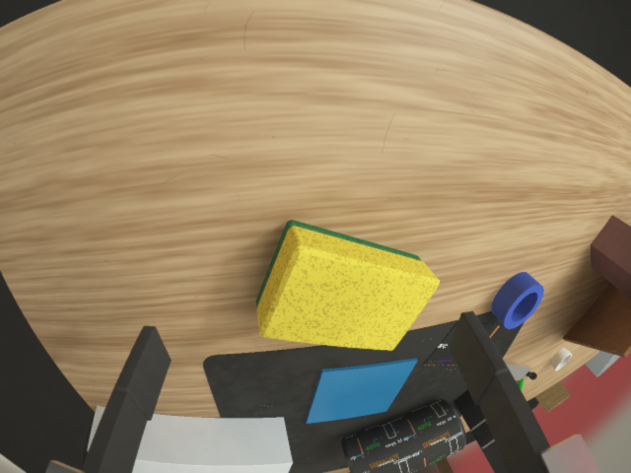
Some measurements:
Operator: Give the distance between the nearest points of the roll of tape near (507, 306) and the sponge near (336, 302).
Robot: 10.1 cm
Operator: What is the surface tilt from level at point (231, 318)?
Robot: 0°
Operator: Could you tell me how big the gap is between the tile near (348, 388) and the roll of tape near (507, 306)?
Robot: 7.7 cm
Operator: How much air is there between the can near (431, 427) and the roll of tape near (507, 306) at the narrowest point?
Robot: 10.6 cm
